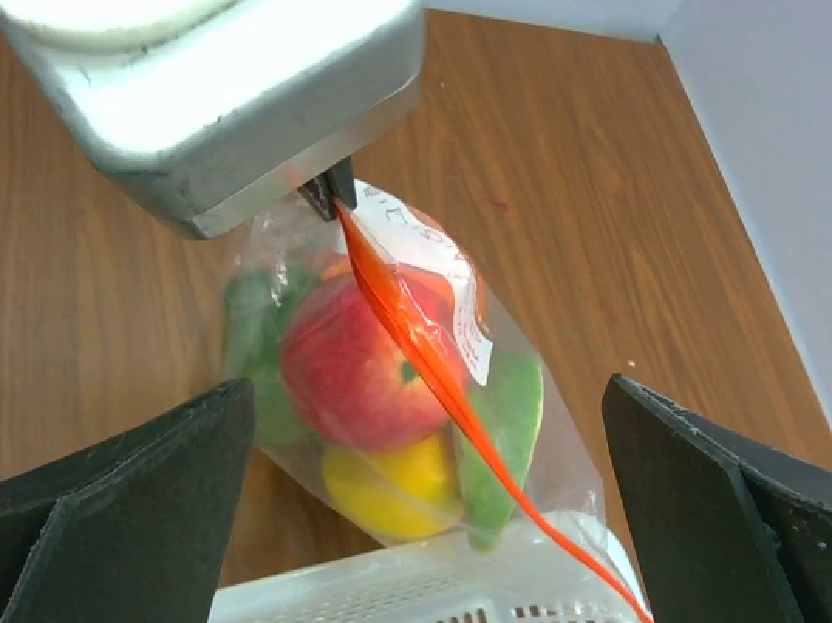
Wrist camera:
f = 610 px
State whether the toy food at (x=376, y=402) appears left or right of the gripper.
Left.
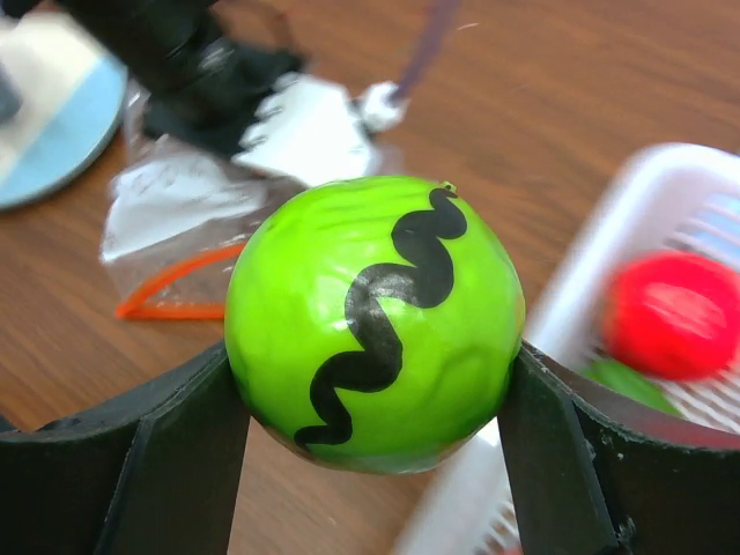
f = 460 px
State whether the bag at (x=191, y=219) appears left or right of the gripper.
Left.
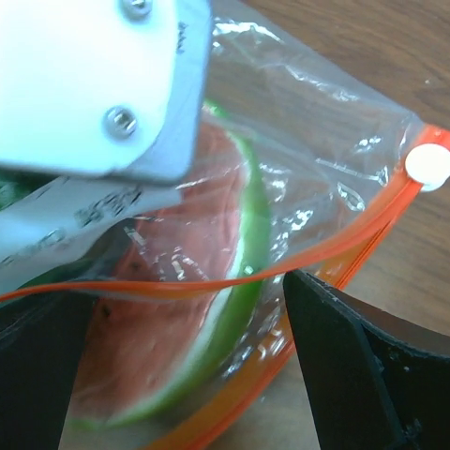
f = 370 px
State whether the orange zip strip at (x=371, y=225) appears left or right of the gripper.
Right.
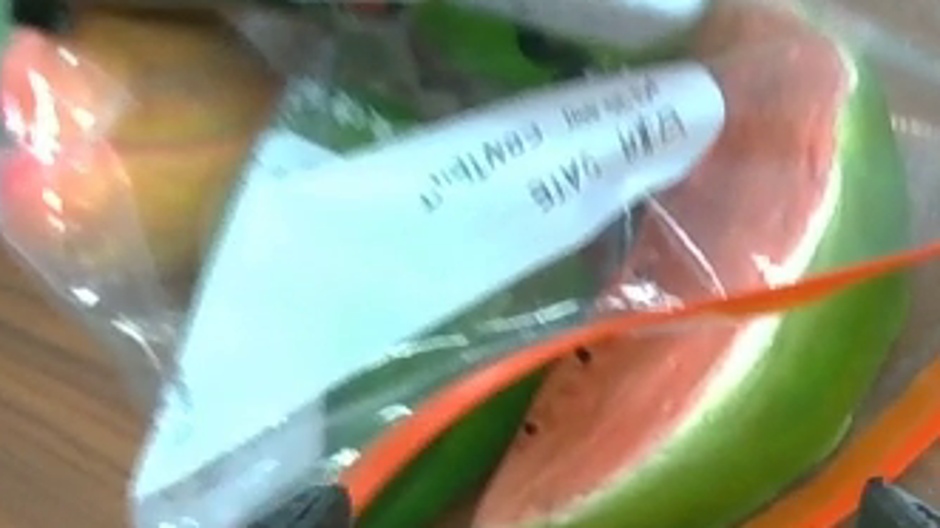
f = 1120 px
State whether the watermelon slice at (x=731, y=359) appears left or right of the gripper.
Right.
